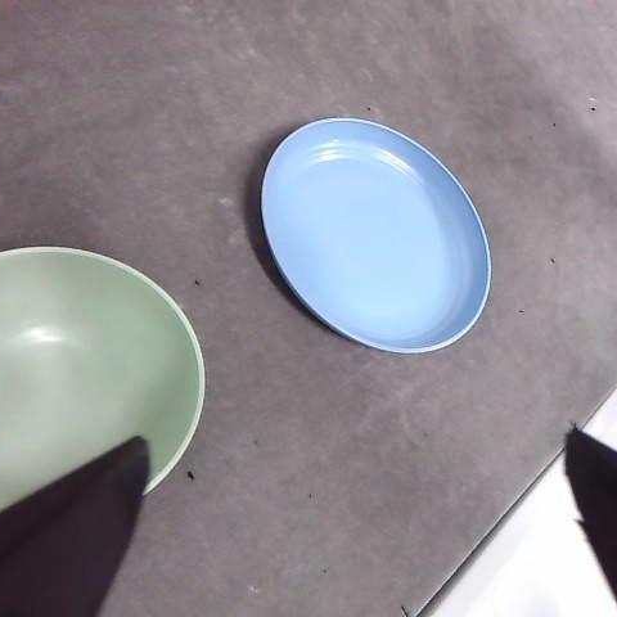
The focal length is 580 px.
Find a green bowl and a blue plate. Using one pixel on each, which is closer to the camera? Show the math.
Green bowl: at (71, 356), depth ≈ 33.4 cm
Blue plate: at (377, 237), depth ≈ 46.8 cm
Compare the depths: 33.4 < 46.8
Answer: green bowl
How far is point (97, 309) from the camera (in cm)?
32.3
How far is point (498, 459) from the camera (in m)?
0.445
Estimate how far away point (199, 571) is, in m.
0.321
